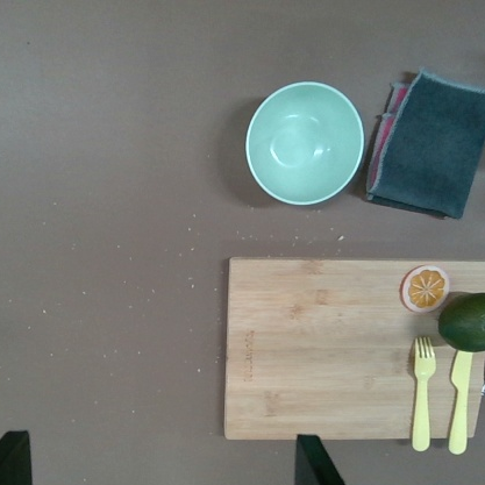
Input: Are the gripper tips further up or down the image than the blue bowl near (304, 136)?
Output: down
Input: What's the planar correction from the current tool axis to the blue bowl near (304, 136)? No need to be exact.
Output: right by 130 millimeters, up by 178 millimeters
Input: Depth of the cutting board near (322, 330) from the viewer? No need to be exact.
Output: 543 millimeters
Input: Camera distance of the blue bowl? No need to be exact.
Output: 486 millimeters
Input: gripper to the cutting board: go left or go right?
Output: right
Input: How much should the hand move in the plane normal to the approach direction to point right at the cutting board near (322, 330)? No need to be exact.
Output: right by 166 millimeters, down by 44 millimeters
